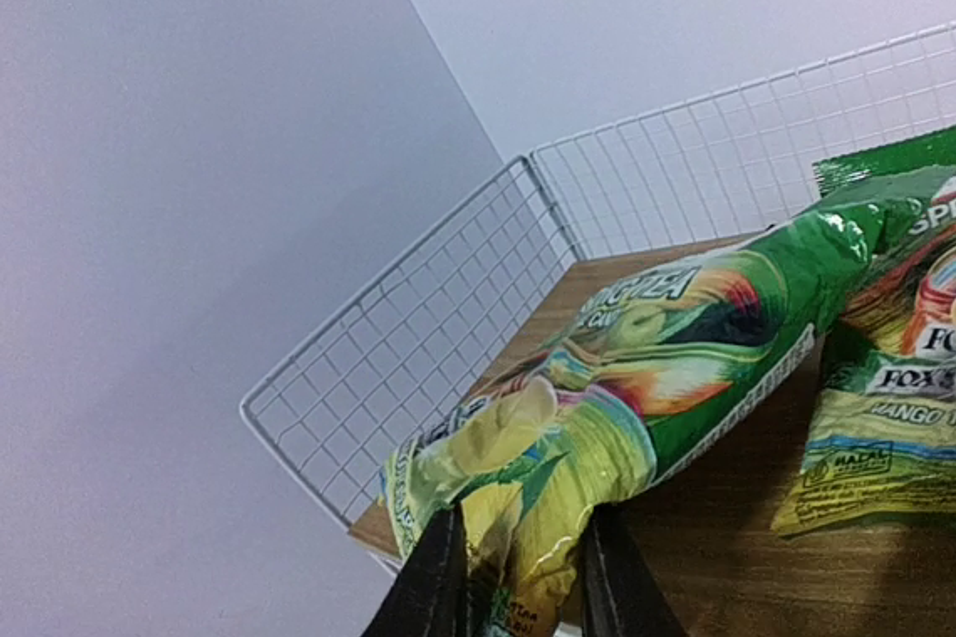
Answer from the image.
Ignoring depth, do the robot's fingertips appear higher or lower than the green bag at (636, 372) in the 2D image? lower
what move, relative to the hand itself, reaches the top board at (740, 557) 5.3 centimetres right / 3.4 centimetres down / 1.1 centimetres forward
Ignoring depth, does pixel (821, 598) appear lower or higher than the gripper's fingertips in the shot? lower
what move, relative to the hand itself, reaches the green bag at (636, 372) 2.1 centimetres right / 2.2 centimetres up / 1.9 centimetres forward
